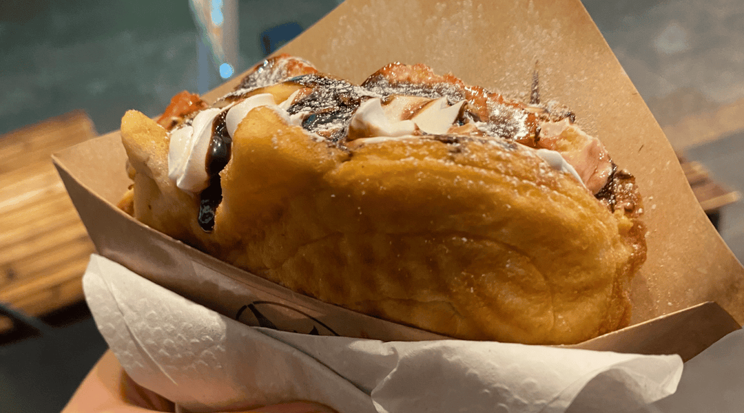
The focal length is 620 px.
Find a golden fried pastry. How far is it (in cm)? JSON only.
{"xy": [400, 200], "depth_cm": 16.4}
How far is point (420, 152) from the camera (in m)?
0.162
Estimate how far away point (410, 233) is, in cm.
17.0
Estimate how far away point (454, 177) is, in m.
0.159
